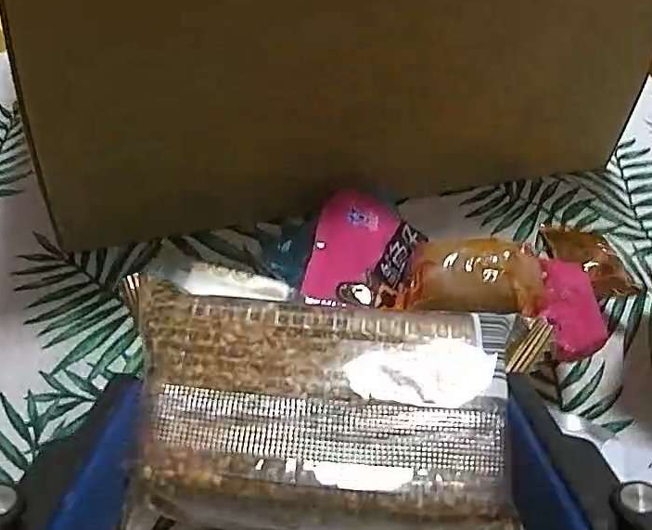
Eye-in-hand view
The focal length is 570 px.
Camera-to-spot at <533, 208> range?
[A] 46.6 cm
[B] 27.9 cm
B
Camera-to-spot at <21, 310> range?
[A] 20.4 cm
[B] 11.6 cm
A
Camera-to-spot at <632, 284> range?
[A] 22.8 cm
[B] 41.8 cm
A
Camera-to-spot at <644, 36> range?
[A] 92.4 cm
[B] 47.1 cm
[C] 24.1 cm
C
